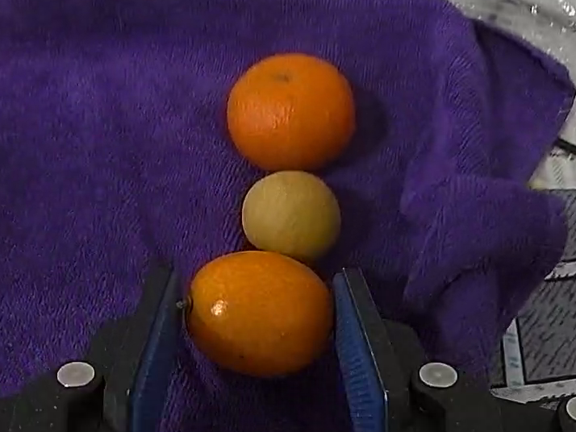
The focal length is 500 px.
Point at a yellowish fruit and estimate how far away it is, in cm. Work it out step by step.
Pixel: (289, 211)
Endpoints: (245, 200), (339, 226)
Size in the image = √((339 - 245)² + (226 - 200)²) = 98 px
Real size ≈ 2.6 cm
Depth = focal length × real size / size in the image = 500 × 2.6 / 98 = 13.3 cm
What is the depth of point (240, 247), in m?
0.143
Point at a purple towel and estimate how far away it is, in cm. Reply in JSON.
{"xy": [47, 146], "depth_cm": 17.9}
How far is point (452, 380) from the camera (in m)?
0.073
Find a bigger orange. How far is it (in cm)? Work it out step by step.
Pixel: (289, 105)
Endpoints: (226, 113), (354, 110)
Size in the image = √((354 - 226)² + (113 - 110)²) = 128 px
Real size ≈ 4.0 cm
Depth = focal length × real size / size in the image = 500 × 4.0 / 128 = 15.6 cm
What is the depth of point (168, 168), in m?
0.167
